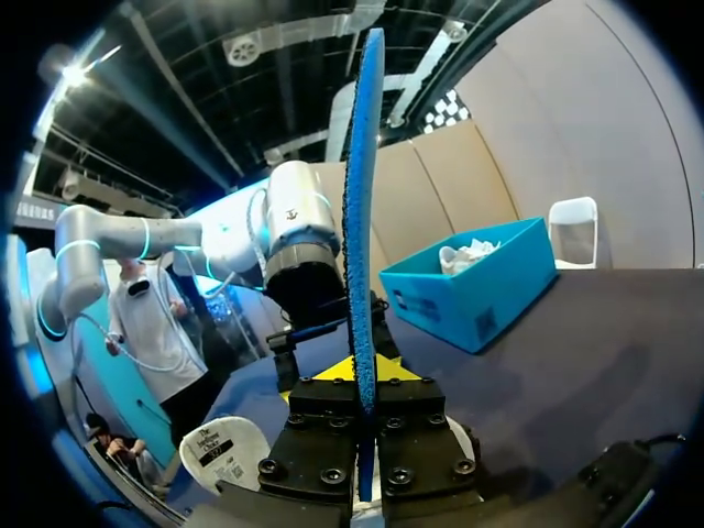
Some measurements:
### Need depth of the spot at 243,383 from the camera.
0.62 metres

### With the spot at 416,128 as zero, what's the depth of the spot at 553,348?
-5.04 metres

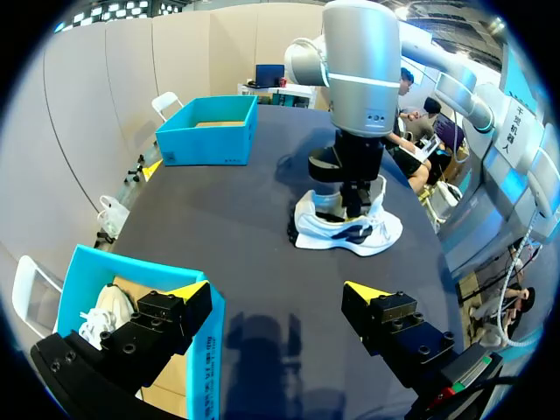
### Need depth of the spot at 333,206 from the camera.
0.40 metres

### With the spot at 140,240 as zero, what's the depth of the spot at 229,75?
1.63 metres

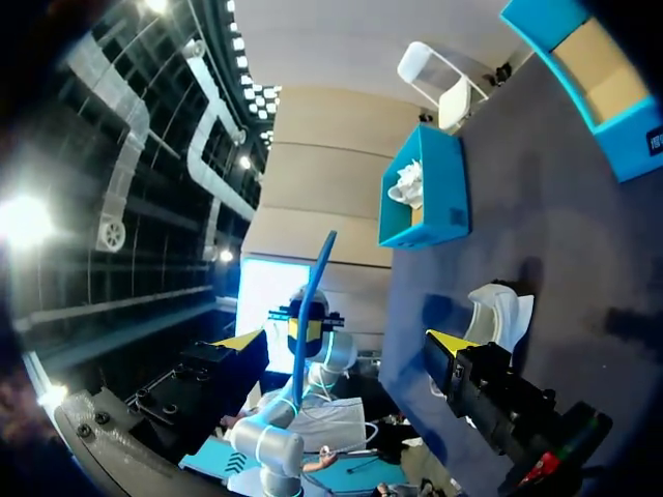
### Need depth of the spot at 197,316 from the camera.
4.76 metres

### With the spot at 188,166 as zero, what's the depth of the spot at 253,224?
-1.49 metres

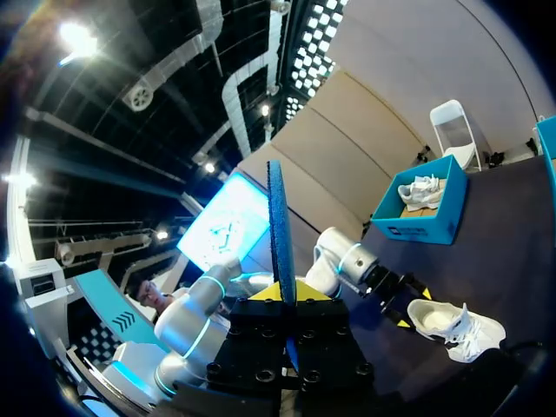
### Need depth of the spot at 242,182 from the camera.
1.85 metres

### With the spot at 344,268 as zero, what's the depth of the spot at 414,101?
0.71 metres

